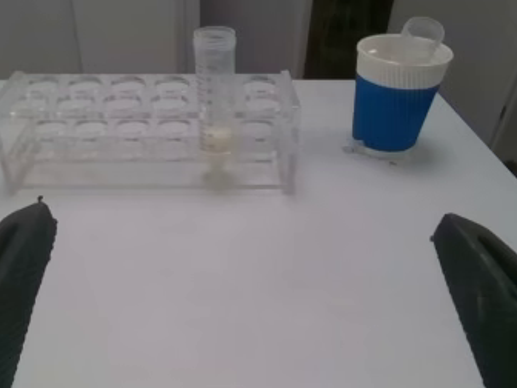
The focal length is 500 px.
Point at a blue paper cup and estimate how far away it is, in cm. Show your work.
Location: (396, 85)
Edges: (356, 87), (429, 103)
Size in pixels = sqrt((429 - 356)^2 + (103 - 87)^2) = 75 px
Real size: about 6.3 cm
Distance from the camera = focal length * real size / size in pixels = 500 * 6.3 / 75 = 42.0 cm
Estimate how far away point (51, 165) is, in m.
0.437
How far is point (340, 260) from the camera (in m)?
0.347
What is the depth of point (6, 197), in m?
0.409
